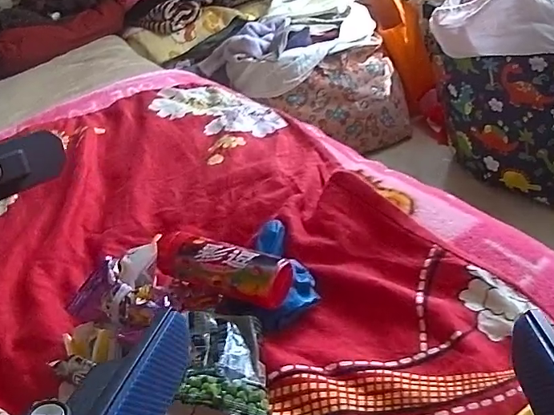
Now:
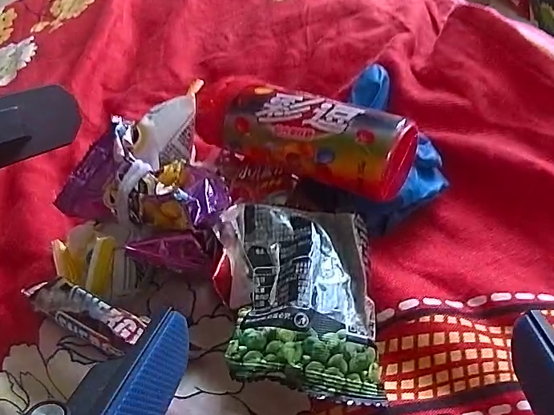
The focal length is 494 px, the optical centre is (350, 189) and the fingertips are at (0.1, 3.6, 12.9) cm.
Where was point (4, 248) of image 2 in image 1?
[25, 338]
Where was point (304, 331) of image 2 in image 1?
[222, 378]
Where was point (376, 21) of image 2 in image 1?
[279, 183]
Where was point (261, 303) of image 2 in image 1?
[198, 365]
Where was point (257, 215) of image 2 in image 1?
[196, 318]
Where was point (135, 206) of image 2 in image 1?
[123, 311]
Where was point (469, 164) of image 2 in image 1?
[333, 284]
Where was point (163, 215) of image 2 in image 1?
[141, 316]
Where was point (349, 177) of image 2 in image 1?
[250, 294]
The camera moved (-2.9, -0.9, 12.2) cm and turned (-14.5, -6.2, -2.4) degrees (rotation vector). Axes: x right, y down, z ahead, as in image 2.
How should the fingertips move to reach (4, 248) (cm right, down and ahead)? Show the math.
In image 1: (25, 338)
Lens distortion: too large to triangulate
Estimated depth ≈ 19.3 cm
Right of the camera ≈ -16.6 cm
Down from the camera ≈ 2.9 cm
From the fingertips = (right, down, depth) - fingertips = (-16.6, 2.9, 19.3) - (0.1, 3.6, 12.9) = (-16.7, -0.7, 6.4) cm
Would the fingertips close on that exact spot? no
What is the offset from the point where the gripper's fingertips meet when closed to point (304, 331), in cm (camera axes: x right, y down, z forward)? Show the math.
In image 1: (222, 378)
Lens distortion: too large to triangulate
Estimated depth ≈ 14.0 cm
Right of the camera ≈ -1.3 cm
Down from the camera ≈ 4.2 cm
From the fingertips = (right, down, depth) - fingertips = (-1.3, 4.2, 14.0) - (0.1, 3.6, 12.9) = (-1.4, 0.6, 1.1) cm
Would the fingertips close on that exact spot? maybe
